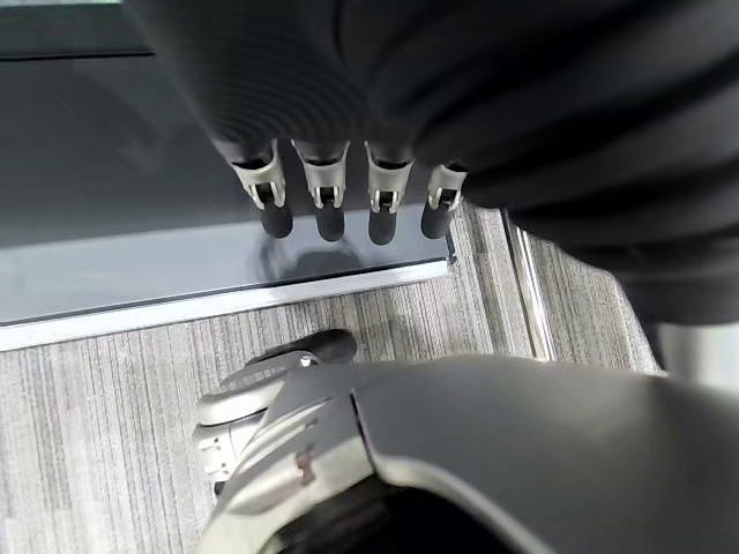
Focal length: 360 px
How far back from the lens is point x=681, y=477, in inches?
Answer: It's about 2.5 inches away.
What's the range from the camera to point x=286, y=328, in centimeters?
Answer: It's about 58.9 centimeters away.
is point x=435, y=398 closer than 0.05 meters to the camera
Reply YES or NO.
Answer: NO.
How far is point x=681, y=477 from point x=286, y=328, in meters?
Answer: That's roughly 0.563 meters.
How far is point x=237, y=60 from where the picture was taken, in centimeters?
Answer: It's 6.9 centimeters away.
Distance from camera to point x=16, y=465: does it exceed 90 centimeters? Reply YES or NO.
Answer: NO.
